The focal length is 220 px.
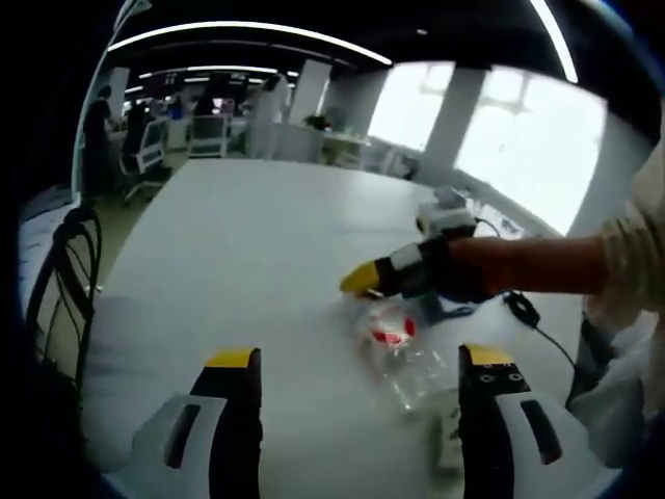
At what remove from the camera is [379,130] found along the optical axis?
3.779m

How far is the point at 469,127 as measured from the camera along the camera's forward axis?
2.279m

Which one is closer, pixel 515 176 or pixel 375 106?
pixel 515 176

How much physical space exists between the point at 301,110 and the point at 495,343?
5837 mm

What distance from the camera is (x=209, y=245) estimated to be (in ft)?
1.004

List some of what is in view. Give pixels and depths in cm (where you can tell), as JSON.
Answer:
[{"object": "blue-and-white pack", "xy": [454, 306]}, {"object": "black cable", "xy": [525, 312]}, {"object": "white box", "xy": [447, 218], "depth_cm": 25.4}, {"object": "black chair", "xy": [62, 281]}, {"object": "clear plastic bottle", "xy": [400, 348]}, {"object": "white table", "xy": [239, 250], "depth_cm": 32.2}]

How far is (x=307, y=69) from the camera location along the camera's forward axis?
3.826m

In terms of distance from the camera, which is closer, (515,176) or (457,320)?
(457,320)

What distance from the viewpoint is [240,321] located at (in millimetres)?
223

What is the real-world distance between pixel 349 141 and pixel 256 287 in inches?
132.95

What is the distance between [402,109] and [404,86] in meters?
0.518

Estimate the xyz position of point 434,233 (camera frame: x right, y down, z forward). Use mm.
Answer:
(102, -29, 264)

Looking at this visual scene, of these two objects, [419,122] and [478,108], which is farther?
[419,122]

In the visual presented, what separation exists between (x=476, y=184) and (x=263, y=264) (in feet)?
9.183

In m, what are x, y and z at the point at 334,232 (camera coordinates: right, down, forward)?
(-0.040, -0.051, 0.457)

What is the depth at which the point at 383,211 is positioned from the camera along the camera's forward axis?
64.7cm

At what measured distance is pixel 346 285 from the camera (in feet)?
0.849

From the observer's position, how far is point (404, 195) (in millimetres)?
899
